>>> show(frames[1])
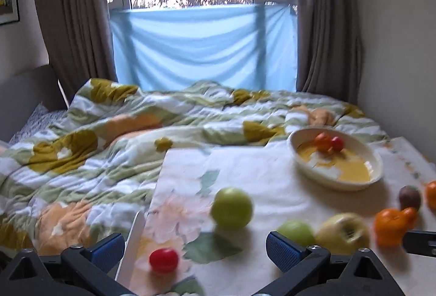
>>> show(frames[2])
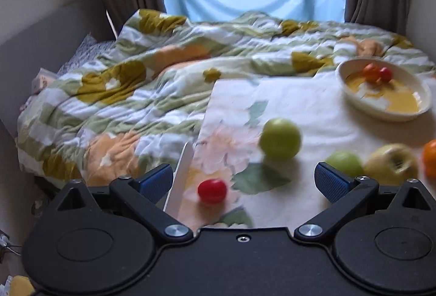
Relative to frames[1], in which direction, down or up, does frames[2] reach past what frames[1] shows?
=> Down.
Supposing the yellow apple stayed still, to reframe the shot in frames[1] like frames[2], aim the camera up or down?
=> Down.
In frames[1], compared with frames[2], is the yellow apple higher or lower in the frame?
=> Lower.
